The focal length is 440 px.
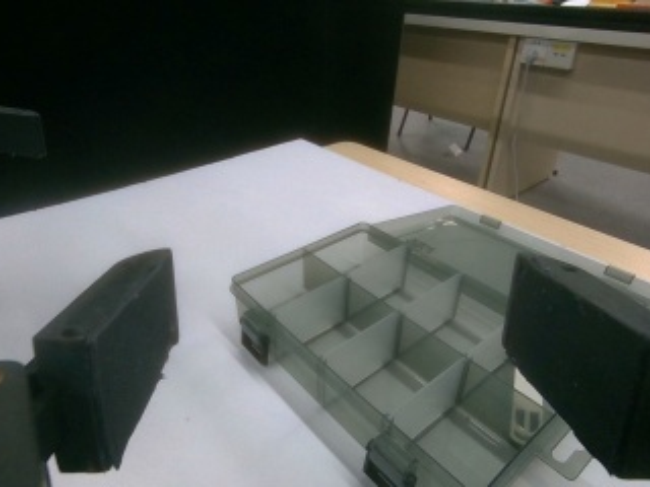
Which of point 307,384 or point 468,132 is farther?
point 468,132

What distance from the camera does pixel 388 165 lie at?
639mm

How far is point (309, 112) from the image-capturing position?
1.290 meters

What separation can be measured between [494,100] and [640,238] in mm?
774

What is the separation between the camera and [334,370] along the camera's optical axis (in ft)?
0.827

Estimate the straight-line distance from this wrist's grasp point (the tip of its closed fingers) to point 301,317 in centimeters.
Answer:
18.5

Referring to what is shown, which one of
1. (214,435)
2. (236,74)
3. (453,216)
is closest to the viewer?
(214,435)

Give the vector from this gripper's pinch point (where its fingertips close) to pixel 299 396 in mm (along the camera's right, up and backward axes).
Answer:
(-18, -87, -156)

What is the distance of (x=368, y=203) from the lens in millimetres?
492

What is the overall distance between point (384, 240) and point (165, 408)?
0.202 metres

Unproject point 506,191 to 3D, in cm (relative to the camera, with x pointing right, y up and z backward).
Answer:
(76.4, 21.9, -190.6)

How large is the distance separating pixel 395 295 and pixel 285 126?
38.69 inches

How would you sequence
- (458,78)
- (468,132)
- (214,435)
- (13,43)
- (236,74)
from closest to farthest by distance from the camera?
1. (214,435)
2. (13,43)
3. (236,74)
4. (458,78)
5. (468,132)

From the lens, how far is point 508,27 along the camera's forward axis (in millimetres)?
1531

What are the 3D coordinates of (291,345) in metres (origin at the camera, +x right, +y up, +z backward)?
(-0.020, -0.060, -0.259)

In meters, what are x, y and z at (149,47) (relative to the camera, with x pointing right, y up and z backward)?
(-0.374, 0.417, -0.915)

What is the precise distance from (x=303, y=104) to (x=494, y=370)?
1.101 m

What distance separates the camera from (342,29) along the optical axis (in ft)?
4.064

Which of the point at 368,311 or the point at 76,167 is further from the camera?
the point at 76,167

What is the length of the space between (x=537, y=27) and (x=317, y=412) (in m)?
1.634

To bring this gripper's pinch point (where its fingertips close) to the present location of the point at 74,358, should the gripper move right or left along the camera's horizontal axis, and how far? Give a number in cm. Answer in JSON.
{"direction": "left", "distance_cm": 3.4}

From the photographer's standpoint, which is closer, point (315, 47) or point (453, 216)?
point (453, 216)

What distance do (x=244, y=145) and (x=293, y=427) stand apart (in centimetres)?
101.6

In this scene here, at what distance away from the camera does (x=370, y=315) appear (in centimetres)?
30.0

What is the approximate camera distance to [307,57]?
120.7cm

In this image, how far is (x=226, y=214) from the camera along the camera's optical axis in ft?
1.515

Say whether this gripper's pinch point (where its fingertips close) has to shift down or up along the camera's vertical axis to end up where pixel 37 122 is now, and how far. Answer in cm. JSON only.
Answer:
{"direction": "up", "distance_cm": 7.2}
